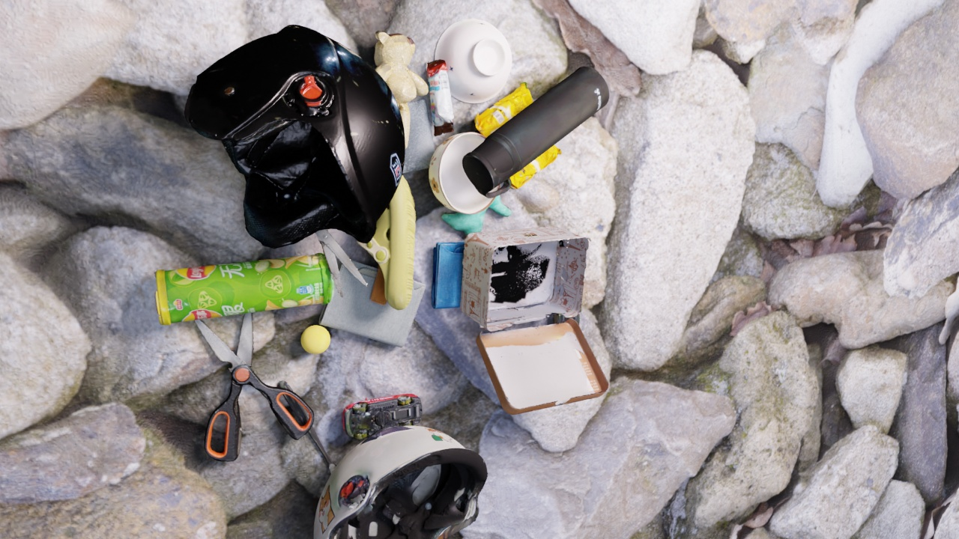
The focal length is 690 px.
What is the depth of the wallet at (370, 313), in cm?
98.8
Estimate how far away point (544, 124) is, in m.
0.941
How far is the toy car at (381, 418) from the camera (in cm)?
101.9
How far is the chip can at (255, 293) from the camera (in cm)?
90.1
